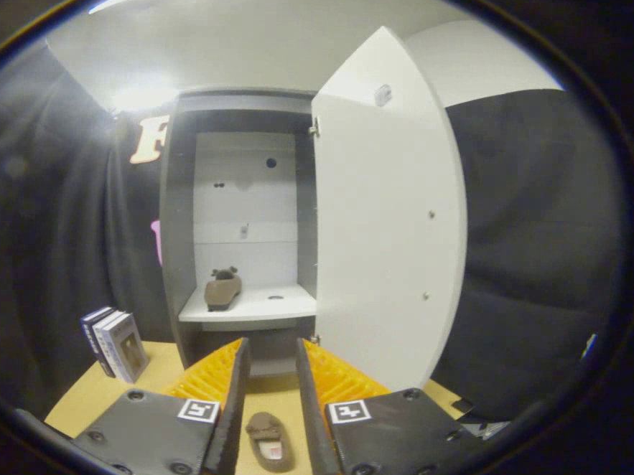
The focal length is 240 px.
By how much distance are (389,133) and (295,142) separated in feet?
1.86

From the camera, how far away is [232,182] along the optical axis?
2.413ft

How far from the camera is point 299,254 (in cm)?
78.8

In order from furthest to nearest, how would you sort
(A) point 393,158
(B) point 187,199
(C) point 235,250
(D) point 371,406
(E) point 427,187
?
(C) point 235,250
(B) point 187,199
(A) point 393,158
(E) point 427,187
(D) point 371,406

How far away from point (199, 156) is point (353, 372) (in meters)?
0.83

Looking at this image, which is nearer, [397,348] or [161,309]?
[397,348]

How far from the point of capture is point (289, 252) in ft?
2.62

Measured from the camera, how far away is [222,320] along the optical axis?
0.47 meters

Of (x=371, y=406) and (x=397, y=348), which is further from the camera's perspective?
(x=397, y=348)

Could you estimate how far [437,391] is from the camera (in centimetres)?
50.4

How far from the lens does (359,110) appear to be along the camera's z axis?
35.8 cm

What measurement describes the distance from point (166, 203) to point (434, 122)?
50.2 cm

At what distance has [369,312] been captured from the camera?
1.189 ft

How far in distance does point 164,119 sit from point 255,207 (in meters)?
0.83

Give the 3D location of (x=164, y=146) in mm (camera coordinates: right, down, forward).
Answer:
(-320, -236, 399)

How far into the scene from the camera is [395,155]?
0.982ft

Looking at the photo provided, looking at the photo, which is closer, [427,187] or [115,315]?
[427,187]

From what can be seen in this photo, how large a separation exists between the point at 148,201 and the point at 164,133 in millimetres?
422

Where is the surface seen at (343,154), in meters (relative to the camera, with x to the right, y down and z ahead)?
(0.055, -0.183, 0.428)

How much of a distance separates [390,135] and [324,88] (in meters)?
0.29

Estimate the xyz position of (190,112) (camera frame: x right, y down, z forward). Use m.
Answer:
(-0.294, -0.364, 0.441)

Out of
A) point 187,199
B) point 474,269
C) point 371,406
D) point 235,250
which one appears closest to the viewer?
point 371,406

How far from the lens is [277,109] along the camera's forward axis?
0.50m
